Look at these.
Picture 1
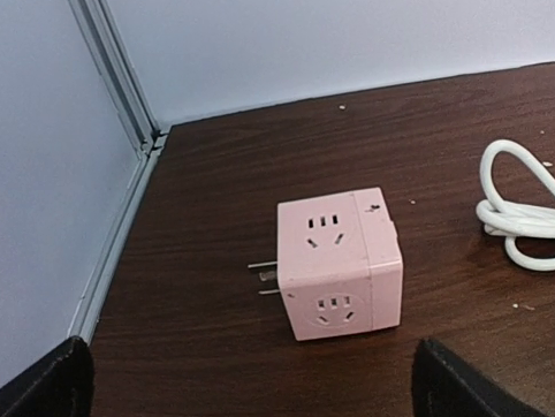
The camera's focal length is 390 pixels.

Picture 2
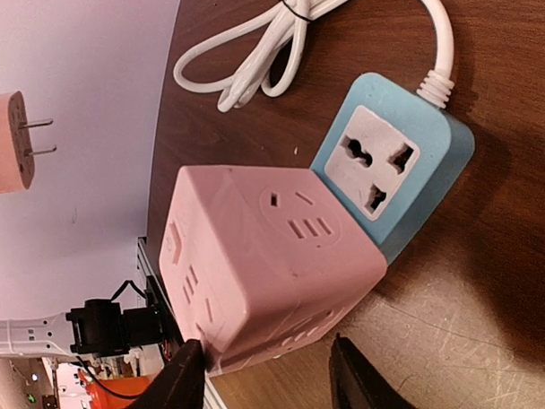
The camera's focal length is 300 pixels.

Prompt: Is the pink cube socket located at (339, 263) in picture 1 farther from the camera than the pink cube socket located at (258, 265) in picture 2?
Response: Yep.

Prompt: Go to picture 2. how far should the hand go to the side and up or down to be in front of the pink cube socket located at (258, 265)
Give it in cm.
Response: left: 0.3, up: 3.6

